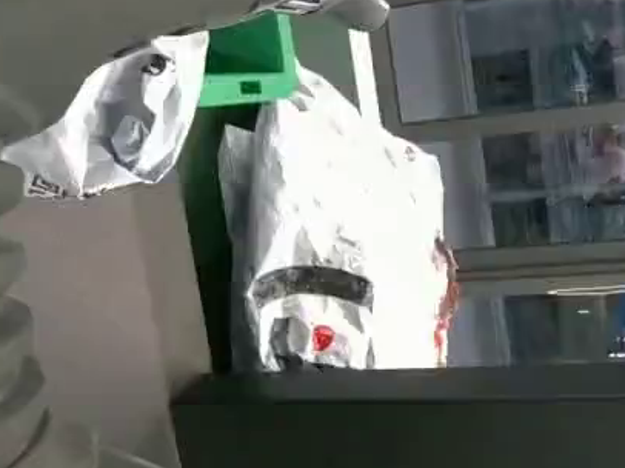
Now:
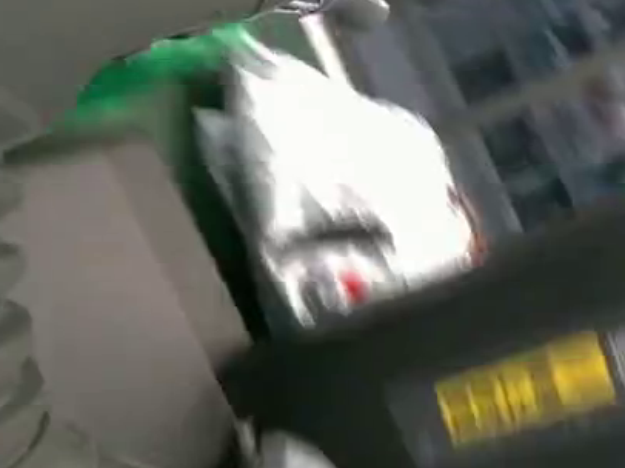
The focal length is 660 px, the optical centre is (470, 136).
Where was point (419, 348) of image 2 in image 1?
[370, 457]
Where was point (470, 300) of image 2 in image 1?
[430, 431]
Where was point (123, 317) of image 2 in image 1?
[102, 348]
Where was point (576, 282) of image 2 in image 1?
[533, 449]
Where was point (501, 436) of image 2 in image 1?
out of view
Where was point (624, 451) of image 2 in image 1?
out of view
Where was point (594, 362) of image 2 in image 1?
out of view
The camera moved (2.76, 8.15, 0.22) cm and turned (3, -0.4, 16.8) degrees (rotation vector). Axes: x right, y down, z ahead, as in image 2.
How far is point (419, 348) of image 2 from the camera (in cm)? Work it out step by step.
Match in image 1: (370, 457)
Lens distortion: small
Corrected for the turn = (370, 457) rotated by (-3, 0.4, -16.8) degrees = (477, 515)
Parallax in y = 515 - 348 = 167 px
Pixels from centre = 515 - 136 = 379 px
Depth = (focal length × move down - pixels from centre × move ahead) / parallax = (660 × 8.15 - 379 × 0.22) / 167 = (5379 - 83.38) / 167 = 5295.62 / 167 = 31.7 cm
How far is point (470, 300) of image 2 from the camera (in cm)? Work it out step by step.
Match in image 1: (430, 431)
Lens distortion: small
Corrected for the turn = (430, 431) rotated by (-3, 0.4, -16.8) degrees = (528, 471)
Parallax in y = 471 - 300 = 171 px
Pixels from centre = 471 - 136 = 335 px
Depth = (focal length × move down - pixels from centre × move ahead) / parallax = (660 × 8.15 - 335 × 0.22) / 171 = (5379 - 73.7) / 171 = 5305.3 / 171 = 31.0 cm
